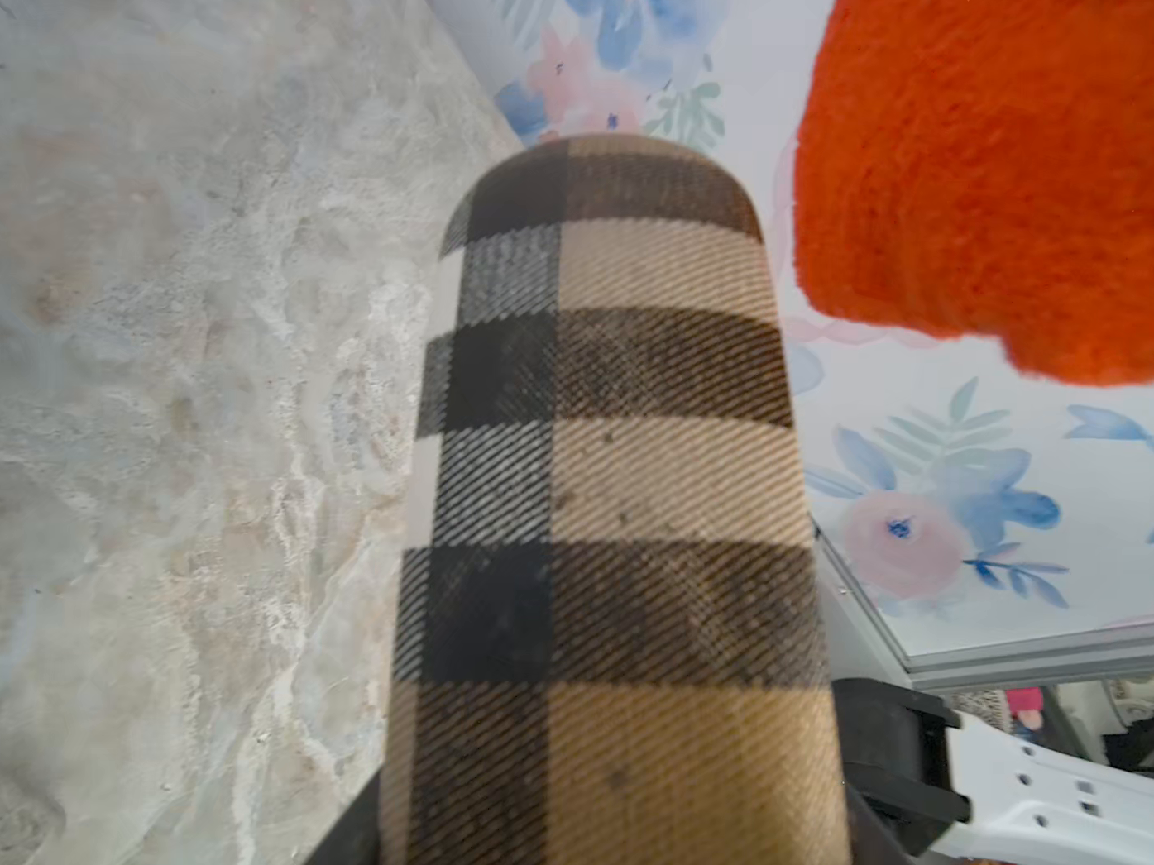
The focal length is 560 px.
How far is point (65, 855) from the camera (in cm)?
18.7
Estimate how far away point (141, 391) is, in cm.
24.7
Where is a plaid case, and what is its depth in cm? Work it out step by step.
Pixel: (550, 509)
Edges: (409, 534), (810, 534)
Size in pixels = 810 - 409 = 401 px
Real size ≈ 5.9 cm
Depth = focal length × real size / size in pixels = 560 × 5.9 / 401 = 8.2 cm
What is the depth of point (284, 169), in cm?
33.4
